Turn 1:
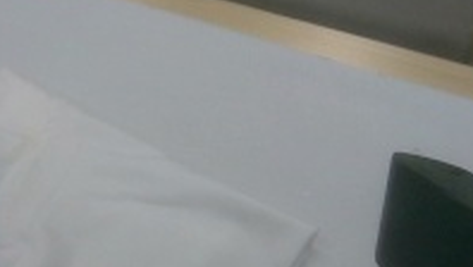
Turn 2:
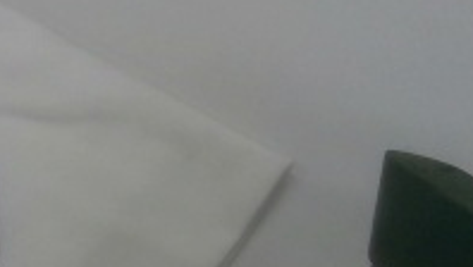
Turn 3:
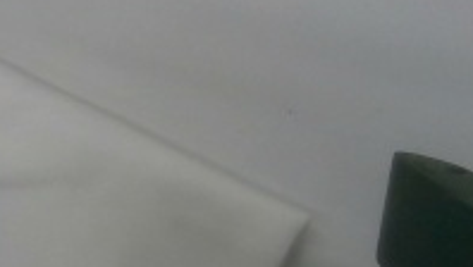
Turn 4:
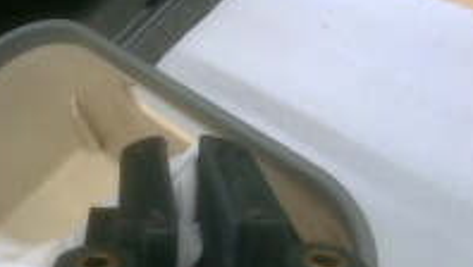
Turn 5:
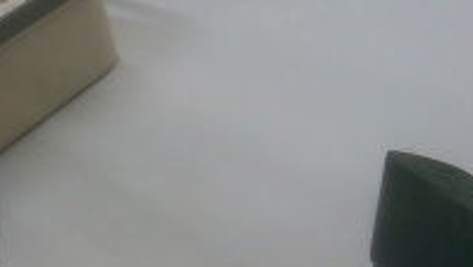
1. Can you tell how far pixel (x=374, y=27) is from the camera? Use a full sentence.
From the viewpoint of this photo, pixel (x=374, y=27) is 393 mm away.
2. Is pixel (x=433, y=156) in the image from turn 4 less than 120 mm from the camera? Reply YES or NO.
NO
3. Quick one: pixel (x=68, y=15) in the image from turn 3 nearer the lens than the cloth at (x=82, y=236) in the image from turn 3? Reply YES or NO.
NO
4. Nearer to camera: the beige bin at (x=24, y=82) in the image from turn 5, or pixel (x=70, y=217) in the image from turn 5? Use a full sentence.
Comparing the beige bin at (x=24, y=82) in the image from turn 5 and pixel (x=70, y=217) in the image from turn 5, the smaller distance from the camera belongs to pixel (x=70, y=217) in the image from turn 5.
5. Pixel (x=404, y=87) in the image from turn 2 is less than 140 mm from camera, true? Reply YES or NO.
NO
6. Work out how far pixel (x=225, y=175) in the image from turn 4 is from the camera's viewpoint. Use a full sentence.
Looking through the camera, pixel (x=225, y=175) in the image from turn 4 is about 90 mm away.
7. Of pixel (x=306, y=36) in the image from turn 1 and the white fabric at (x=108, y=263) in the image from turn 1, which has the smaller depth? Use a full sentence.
Looking at pixel (x=306, y=36) in the image from turn 1 and the white fabric at (x=108, y=263) in the image from turn 1, what sits nearer the lens is the white fabric at (x=108, y=263) in the image from turn 1.
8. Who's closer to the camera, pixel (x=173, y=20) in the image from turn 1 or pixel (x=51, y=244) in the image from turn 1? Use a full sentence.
Looking at pixel (x=173, y=20) in the image from turn 1 and pixel (x=51, y=244) in the image from turn 1, what sits nearer the lens is pixel (x=51, y=244) in the image from turn 1.
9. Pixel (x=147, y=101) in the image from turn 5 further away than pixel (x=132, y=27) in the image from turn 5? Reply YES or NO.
NO
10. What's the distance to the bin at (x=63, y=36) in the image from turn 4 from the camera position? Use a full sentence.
The range from the camera to the bin at (x=63, y=36) in the image from turn 4 is 229 mm.
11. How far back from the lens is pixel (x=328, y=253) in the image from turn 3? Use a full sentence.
The z-distance from the camera to pixel (x=328, y=253) in the image from turn 3 is 138 mm.
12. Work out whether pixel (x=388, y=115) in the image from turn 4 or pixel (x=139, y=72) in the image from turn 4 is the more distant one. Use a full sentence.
Of pixel (x=388, y=115) in the image from turn 4 and pixel (x=139, y=72) in the image from turn 4, the camera is farther from pixel (x=388, y=115) in the image from turn 4.
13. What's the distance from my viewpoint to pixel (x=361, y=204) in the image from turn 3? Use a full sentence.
The depth of pixel (x=361, y=204) in the image from turn 3 is 146 mm.
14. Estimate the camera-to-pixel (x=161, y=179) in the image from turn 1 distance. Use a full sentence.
Looking through the camera, pixel (x=161, y=179) in the image from turn 1 is about 297 mm away.
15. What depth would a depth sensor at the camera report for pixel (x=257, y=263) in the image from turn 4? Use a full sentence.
The z-distance from the camera to pixel (x=257, y=263) in the image from turn 4 is 77 mm.
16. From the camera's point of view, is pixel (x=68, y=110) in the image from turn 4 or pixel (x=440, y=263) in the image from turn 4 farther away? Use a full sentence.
Between pixel (x=440, y=263) in the image from turn 4 and pixel (x=68, y=110) in the image from turn 4, the object deeper in the scene is pixel (x=68, y=110) in the image from turn 4.
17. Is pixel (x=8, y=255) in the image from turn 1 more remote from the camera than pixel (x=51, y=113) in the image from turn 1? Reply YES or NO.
NO
